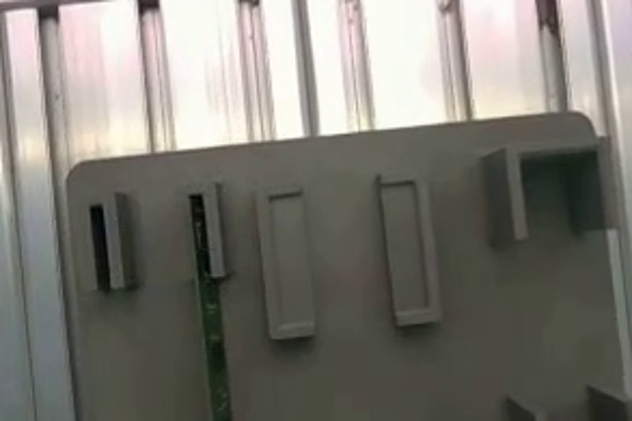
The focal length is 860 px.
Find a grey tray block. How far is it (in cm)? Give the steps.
Pixel: (365, 413)
Edge pixels: (81, 412), (618, 359)
Size in the image = sqrt((618 - 81)^2 + (412 - 359)^2) = 540 px
Real size ≈ 20.9 cm
Depth = focal length * real size / size in the image = 860 * 20.9 / 540 = 33.3 cm
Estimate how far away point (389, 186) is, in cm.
32.4
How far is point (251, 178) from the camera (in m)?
0.329
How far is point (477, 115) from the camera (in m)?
0.342
